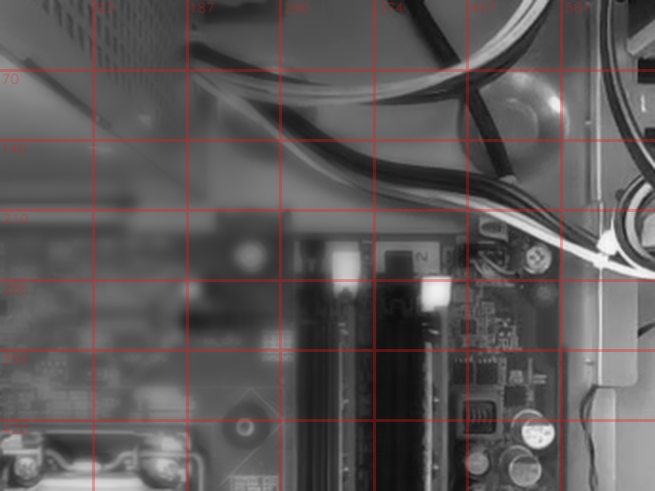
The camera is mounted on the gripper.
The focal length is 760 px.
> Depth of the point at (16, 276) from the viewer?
19.1 cm
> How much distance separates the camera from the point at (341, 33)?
20.6 cm
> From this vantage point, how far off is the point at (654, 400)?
20.6 cm
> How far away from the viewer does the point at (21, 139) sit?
11.7 cm
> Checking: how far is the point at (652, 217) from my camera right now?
16.9 cm
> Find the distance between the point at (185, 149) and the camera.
17.3 cm
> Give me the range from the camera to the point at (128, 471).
18.4 cm
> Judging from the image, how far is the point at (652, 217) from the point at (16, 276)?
15.4 cm
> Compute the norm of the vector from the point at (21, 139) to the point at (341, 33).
11.0 cm
